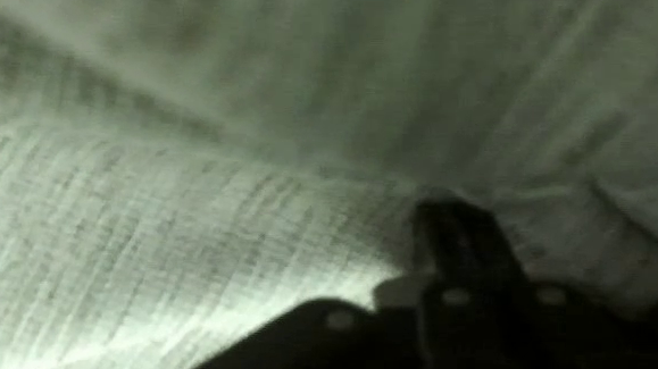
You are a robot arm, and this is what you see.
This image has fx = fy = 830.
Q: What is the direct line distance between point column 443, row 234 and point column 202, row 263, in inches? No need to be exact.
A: 2 inches
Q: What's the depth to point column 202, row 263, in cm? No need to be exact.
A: 16 centimeters
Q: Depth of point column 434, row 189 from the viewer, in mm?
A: 155 millimeters
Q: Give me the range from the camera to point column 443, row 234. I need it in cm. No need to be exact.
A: 15 centimeters
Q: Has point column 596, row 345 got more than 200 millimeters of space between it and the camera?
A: no
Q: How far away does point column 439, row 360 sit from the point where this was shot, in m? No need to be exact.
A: 0.11 meters
